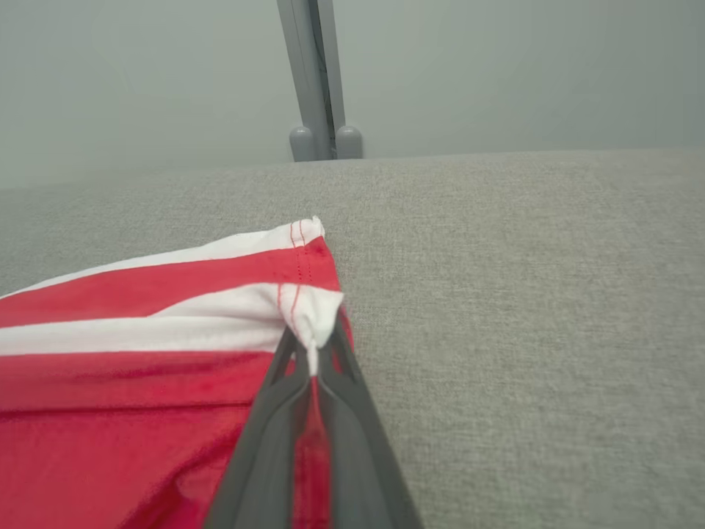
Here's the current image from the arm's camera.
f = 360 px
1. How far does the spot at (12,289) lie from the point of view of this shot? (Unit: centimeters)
approx. 19.2 cm
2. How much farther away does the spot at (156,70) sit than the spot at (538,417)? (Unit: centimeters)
approx. 39.8 cm
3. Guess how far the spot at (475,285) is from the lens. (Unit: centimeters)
approx. 16.7 cm
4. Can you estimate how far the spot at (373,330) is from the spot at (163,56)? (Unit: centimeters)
approx. 55.7 cm
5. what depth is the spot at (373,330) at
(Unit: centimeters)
approx. 15.2 cm
